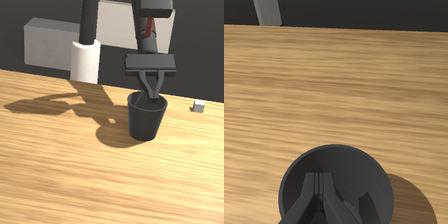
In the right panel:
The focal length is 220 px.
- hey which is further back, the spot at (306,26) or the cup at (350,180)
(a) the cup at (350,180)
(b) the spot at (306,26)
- b
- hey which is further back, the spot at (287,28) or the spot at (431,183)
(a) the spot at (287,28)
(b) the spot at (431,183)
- a
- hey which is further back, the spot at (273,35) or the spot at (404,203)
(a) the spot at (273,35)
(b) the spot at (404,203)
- a
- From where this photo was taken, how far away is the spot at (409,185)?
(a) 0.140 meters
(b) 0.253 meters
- b
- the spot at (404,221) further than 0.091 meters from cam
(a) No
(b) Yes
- b
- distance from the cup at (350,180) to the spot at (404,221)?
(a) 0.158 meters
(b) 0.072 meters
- b
